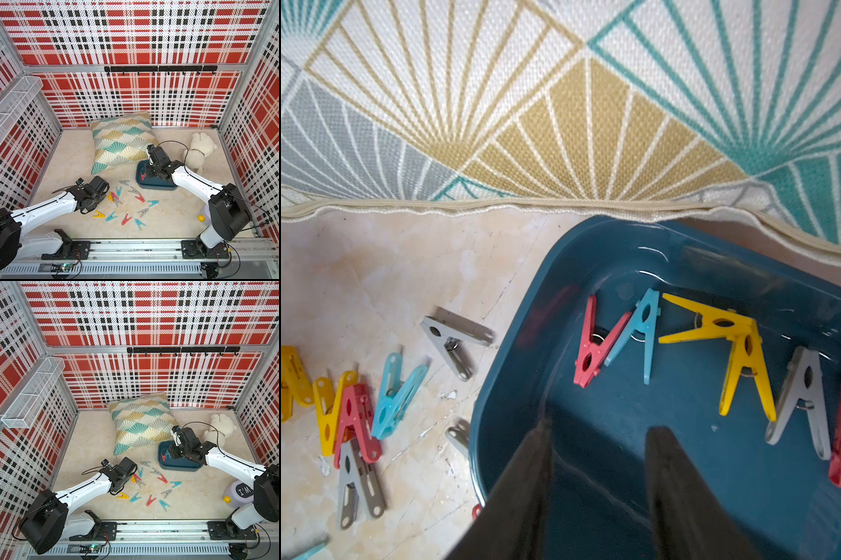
Input: need to line the fingers up with the storage box at (749, 493), which way, left or right?
Output: Right
Input: How far should I advance the hand so its fingertips are level with the storage box at (749, 493)?
Output: 50 millimetres
